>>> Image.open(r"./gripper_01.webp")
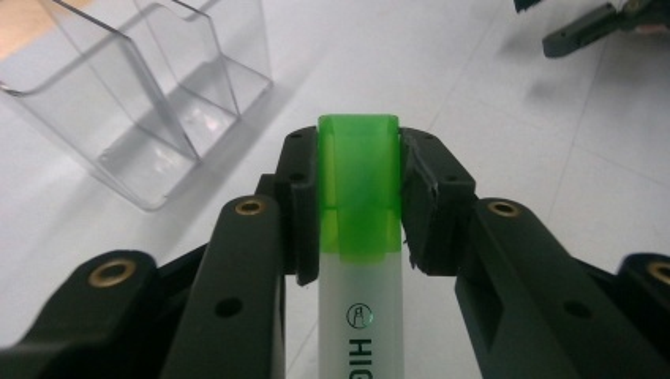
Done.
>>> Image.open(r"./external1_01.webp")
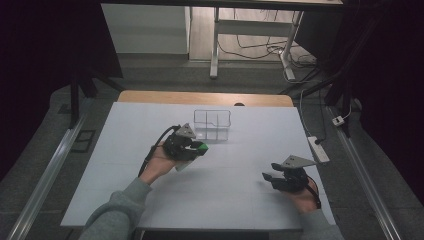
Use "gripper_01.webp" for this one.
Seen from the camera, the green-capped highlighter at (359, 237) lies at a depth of 8.8 centimetres.
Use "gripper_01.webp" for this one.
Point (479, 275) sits 7.5 centimetres from the camera.
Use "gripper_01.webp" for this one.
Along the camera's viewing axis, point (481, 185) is 22.2 centimetres out.
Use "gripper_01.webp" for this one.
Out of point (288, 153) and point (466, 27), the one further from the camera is point (466, 27).
